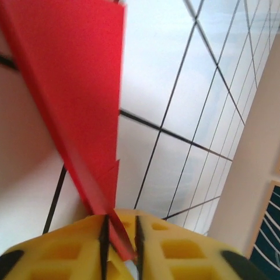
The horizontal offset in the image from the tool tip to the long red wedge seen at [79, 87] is 21 millimetres left.
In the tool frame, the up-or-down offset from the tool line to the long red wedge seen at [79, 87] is 45 millimetres up.
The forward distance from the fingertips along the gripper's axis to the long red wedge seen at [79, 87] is 44 millimetres.
